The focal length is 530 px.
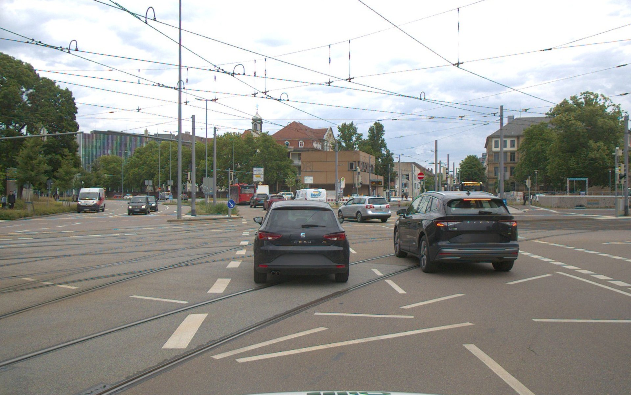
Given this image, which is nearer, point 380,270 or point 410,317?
point 410,317

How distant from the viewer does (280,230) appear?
8.74 metres

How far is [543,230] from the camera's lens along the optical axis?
76.0 ft

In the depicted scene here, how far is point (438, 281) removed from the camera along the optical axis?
9.52m

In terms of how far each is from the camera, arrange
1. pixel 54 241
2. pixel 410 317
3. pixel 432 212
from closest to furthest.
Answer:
1. pixel 410 317
2. pixel 432 212
3. pixel 54 241

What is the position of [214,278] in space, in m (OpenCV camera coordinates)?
(-2.00, 1.50, 9.97)

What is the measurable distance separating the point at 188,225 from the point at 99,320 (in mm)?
21229

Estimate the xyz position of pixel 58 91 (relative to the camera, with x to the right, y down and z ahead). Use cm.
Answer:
(-3635, -1363, 7363)

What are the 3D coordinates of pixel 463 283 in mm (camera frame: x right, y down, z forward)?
(2505, 1488, 9317)

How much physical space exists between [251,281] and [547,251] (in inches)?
345

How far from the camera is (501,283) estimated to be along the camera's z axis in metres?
9.25

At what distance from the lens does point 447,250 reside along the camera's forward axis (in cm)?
987

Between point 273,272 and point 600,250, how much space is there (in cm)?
999

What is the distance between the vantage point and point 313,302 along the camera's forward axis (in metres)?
8.19

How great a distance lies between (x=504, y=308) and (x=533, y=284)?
2255 mm

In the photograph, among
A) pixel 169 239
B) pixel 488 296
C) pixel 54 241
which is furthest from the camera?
pixel 169 239

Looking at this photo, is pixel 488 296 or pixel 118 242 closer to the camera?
pixel 488 296

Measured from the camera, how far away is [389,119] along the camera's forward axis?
31853mm

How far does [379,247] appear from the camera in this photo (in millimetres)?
15820

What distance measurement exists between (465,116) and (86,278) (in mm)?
22378

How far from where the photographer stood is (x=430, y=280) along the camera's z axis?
9.62 meters

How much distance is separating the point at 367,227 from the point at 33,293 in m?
18.7

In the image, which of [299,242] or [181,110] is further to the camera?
[181,110]
